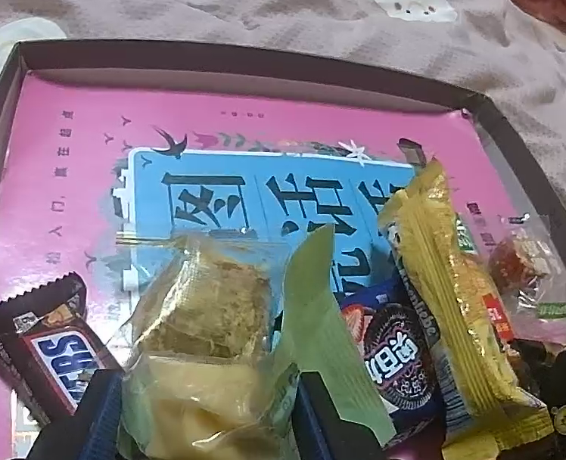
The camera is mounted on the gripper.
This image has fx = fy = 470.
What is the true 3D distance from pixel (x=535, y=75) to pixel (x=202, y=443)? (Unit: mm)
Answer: Estimated: 469 mm.
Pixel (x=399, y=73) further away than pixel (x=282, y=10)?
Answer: nope
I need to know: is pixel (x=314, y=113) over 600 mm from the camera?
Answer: nope
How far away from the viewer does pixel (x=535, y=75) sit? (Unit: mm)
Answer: It's roughly 411 mm from the lens.
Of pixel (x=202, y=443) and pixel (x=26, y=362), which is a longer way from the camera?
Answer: It would be pixel (x=26, y=362).
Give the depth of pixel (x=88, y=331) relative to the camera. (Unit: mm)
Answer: The depth is 134 mm.
